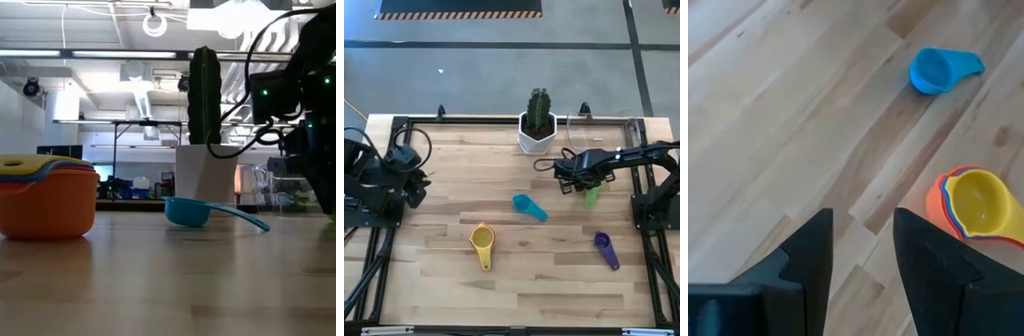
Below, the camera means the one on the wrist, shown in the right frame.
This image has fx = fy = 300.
In the pointing direction, the distance still to close between the jaws and the yellow cup at <986, 207> is 0.217 metres.
The left/right gap between the gripper fingers and the yellow cup at <986, 207> measures 0.159 metres to the right.
